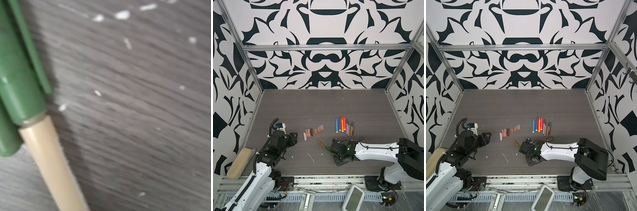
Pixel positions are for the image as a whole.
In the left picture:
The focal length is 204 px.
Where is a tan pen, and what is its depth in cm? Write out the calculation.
Pixel: (63, 187)
Endpoints: (59, 210), (85, 198)
Size in pixels = √((85 - 59)² + (210 - 198)²) = 29 px
Real size ≈ 1.1 cm
Depth = focal length · real size / size in pixels = 204 · 1.1 / 29 = 7.7 cm
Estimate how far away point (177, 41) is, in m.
0.073
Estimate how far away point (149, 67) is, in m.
0.076
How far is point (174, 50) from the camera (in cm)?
7.4
